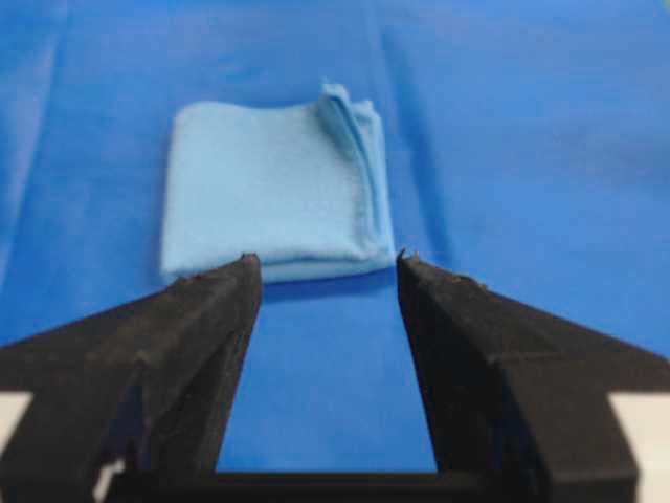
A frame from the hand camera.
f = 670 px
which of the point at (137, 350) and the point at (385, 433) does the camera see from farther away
the point at (385, 433)
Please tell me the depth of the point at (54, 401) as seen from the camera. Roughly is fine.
approx. 9 centimeters
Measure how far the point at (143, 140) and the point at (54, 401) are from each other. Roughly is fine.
approx. 42 centimeters
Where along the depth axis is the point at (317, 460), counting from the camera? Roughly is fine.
approx. 35 centimeters
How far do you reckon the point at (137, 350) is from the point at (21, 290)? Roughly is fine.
approx. 36 centimeters
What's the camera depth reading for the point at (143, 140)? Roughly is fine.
approx. 49 centimeters
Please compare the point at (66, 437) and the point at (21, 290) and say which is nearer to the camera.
the point at (66, 437)
